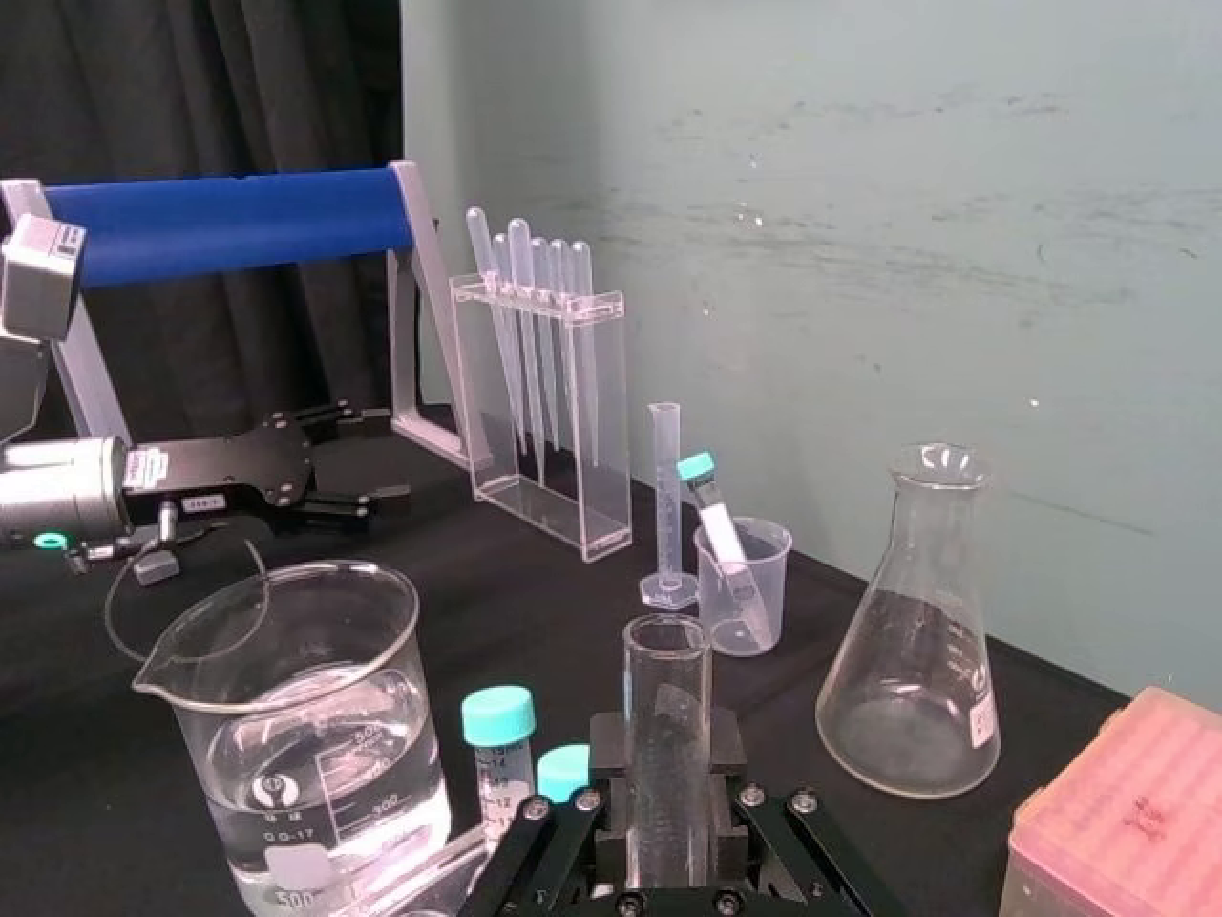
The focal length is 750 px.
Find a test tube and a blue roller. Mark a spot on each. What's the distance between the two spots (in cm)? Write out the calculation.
Test tube: pixel (669, 669), depth ≈ 14.6 cm
Blue roller: pixel (155, 230), depth ≈ 54.4 cm
Gap in the image plane ≈ 40.8 cm
Depth gap = 54.4 − 14.6 = 39.8 cm
Total distance = √(gap in the image plane² + depth gap²) = √(40.8² + 39.8²) = 57.0 cm
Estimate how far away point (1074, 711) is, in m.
0.39
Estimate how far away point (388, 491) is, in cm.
43.9
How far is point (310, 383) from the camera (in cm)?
109.6
